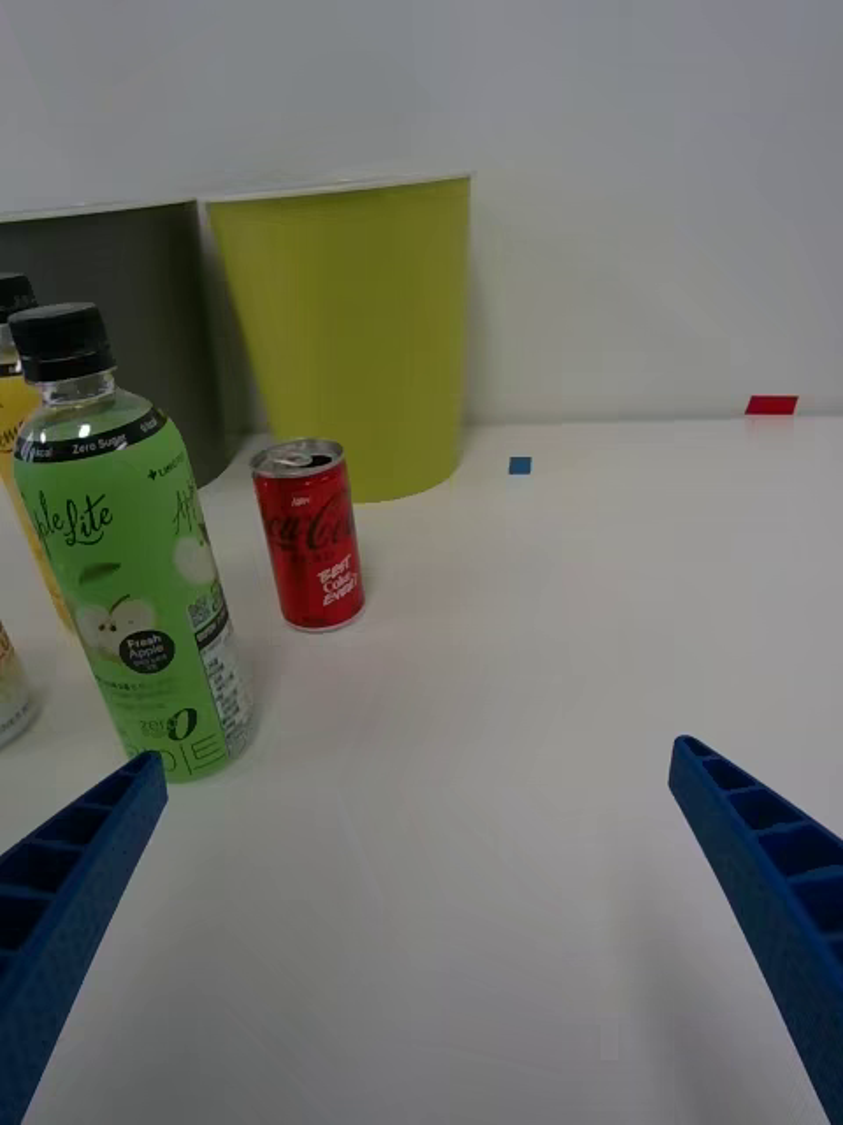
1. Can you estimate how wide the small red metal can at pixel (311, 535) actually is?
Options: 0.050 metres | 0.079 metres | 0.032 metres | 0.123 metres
0.050 metres
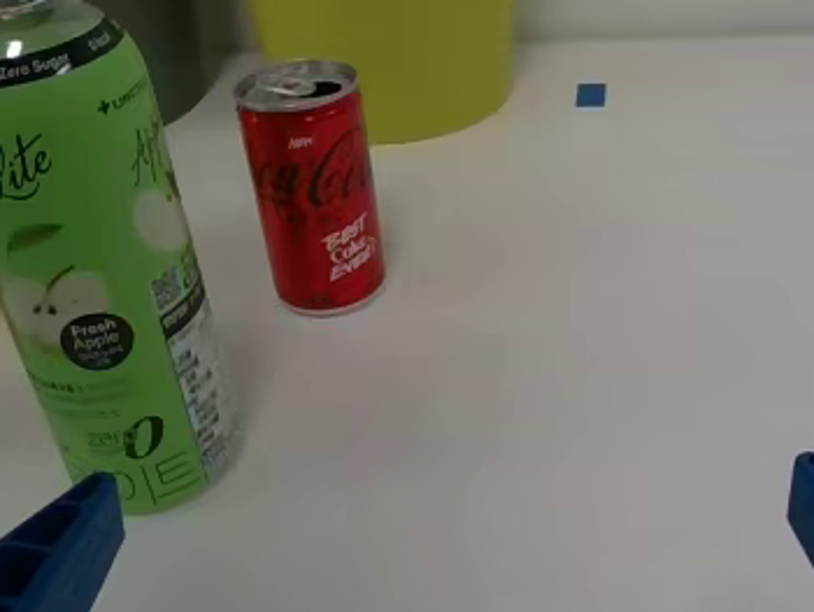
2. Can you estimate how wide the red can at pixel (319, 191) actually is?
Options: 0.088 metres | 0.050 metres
0.050 metres
